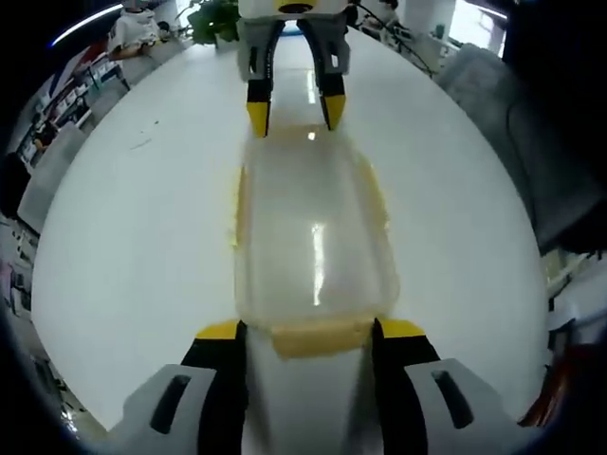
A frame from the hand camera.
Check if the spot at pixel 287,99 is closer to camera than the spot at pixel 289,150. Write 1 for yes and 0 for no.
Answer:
0
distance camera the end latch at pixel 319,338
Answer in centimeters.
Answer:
12.0
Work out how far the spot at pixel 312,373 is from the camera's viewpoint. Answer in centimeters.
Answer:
11.0
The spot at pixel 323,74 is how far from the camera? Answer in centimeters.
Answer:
14.4
